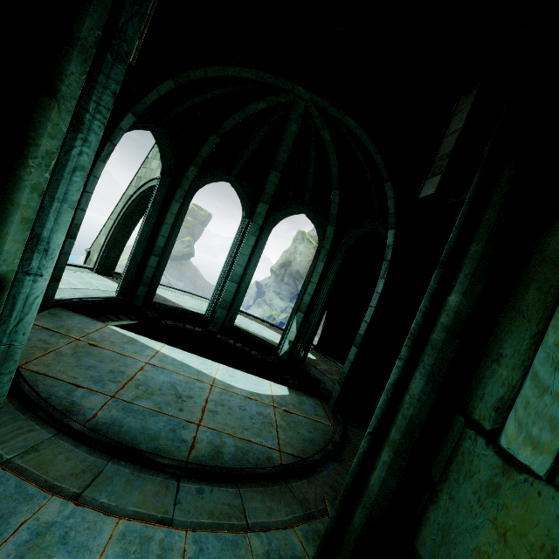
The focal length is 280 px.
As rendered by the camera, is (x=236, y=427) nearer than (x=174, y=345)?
Yes

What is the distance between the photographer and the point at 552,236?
2.06m

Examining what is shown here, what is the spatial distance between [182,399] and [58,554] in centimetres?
316

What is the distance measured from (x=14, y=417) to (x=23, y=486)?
1.18 meters

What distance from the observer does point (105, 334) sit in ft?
23.5

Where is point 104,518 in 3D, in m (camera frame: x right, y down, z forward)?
(-1.88, 2.56, 3.00)

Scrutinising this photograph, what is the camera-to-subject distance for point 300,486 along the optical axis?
4.57 meters

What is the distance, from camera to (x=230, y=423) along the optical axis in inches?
220

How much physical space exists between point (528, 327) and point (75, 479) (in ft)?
15.7

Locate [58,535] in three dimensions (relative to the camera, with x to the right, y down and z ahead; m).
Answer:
(-2.13, 2.47, 2.70)

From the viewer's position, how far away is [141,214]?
11695 mm

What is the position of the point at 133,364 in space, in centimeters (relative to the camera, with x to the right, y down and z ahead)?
(-329, 191, 628)

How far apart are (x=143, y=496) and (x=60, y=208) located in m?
3.41

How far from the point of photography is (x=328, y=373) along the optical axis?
11.2 m

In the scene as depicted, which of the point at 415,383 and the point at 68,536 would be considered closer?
the point at 415,383

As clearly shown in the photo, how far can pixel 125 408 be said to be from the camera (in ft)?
15.9

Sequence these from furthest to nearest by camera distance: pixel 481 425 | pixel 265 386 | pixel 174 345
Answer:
pixel 174 345 > pixel 265 386 > pixel 481 425

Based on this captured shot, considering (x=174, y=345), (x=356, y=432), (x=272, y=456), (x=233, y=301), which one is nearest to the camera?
(x=272, y=456)

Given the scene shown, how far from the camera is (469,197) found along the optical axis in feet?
8.43

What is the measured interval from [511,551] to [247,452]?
4.14 meters

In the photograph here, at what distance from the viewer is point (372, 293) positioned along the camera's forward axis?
13.4 metres

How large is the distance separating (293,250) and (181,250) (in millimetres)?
33216
